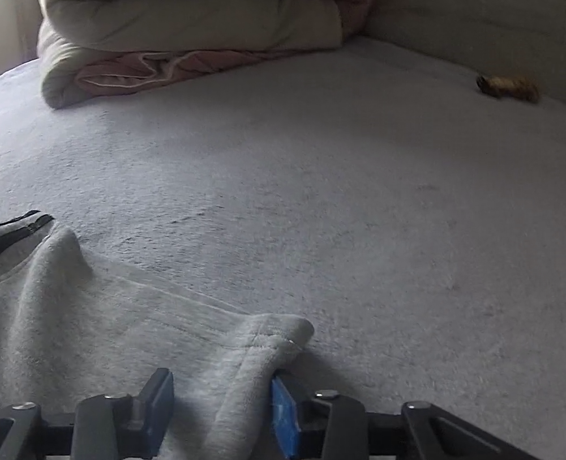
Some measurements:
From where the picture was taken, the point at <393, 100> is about 42.4 cm away.
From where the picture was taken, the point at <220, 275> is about 21.5 cm away.
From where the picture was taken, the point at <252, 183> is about 29.0 cm away.
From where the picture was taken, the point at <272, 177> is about 29.6 cm away.
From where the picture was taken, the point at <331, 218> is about 25.3 cm away.
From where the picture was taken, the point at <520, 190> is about 27.5 cm away.
